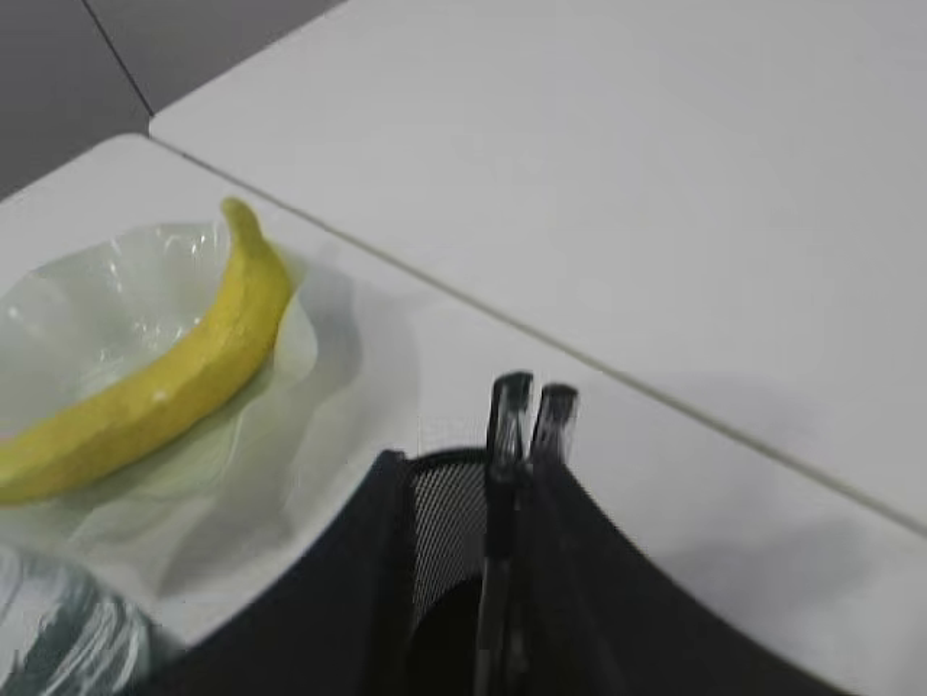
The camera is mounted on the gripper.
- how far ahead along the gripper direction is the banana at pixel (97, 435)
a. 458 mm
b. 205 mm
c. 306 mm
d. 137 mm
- b.
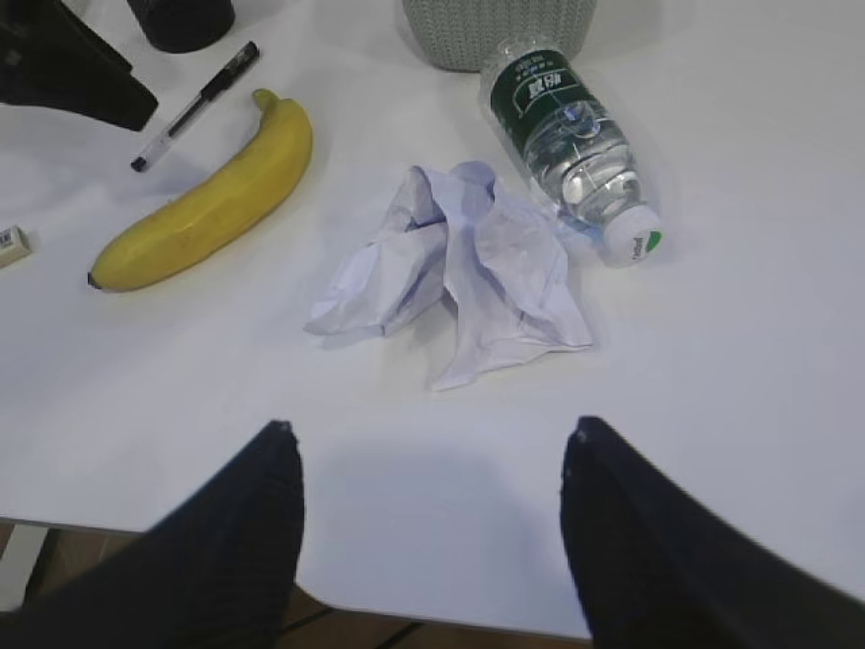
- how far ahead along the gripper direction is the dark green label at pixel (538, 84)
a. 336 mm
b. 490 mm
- a.
